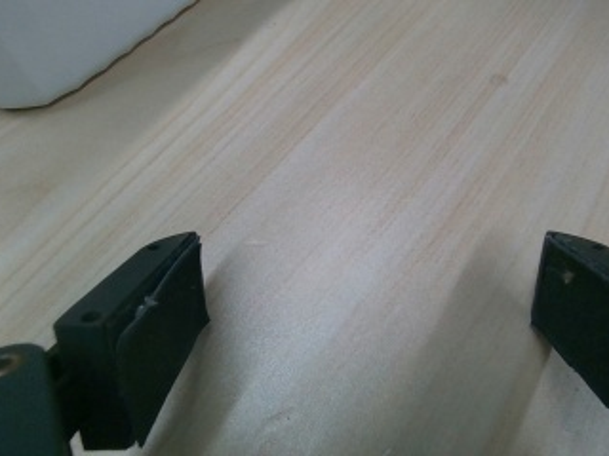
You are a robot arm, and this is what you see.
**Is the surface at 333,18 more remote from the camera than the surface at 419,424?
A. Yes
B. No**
A

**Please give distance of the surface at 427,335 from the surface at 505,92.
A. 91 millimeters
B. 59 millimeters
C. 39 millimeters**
A

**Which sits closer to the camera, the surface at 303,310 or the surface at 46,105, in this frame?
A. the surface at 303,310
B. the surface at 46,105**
A

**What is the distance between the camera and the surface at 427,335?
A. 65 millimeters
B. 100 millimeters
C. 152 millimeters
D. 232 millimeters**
B

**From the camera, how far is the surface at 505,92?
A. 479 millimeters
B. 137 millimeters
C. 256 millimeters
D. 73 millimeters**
B

